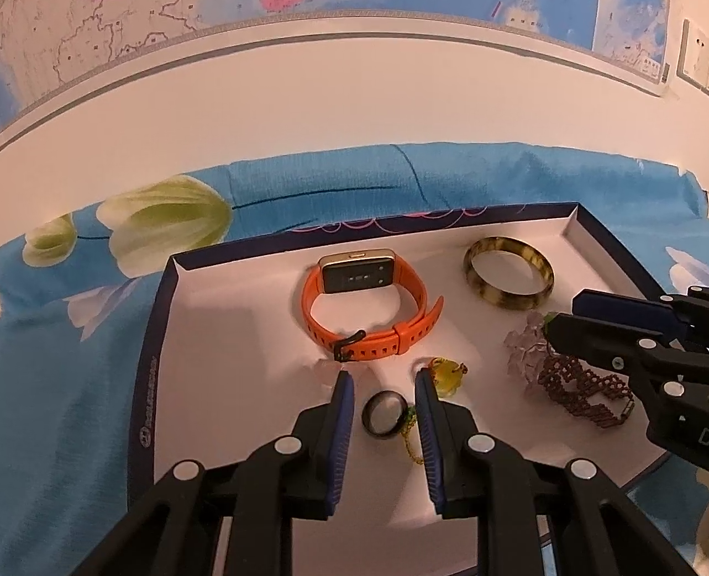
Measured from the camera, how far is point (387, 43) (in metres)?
0.203

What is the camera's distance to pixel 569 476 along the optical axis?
0.191 feet

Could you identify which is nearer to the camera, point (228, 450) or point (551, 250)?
point (228, 450)

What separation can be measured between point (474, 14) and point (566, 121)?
5.81 inches

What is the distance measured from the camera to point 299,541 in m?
0.106

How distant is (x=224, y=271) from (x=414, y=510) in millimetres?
166

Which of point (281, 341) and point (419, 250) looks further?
point (419, 250)

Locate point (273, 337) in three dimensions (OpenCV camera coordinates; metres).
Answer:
(-0.044, 0.026, 0.177)

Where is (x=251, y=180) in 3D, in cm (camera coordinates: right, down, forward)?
(-8.0, -8.2, 24.3)

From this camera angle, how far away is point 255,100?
21.9cm

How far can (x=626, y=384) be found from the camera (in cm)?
14.0

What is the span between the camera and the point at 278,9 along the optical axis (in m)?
0.173

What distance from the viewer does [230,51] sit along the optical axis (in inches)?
7.38

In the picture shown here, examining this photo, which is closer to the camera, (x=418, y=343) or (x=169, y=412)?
(x=169, y=412)

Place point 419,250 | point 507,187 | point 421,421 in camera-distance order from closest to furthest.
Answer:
point 421,421, point 419,250, point 507,187

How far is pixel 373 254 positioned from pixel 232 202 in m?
0.131

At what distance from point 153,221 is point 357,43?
0.209m

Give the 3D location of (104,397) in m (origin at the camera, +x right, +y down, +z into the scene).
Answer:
(-0.144, 0.061, 0.148)

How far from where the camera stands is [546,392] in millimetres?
146

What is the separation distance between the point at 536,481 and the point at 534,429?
0.084 metres

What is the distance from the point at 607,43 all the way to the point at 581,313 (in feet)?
0.976

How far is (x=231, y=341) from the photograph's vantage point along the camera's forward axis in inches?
6.90

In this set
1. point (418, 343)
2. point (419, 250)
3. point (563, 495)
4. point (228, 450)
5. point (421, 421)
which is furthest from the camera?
point (419, 250)
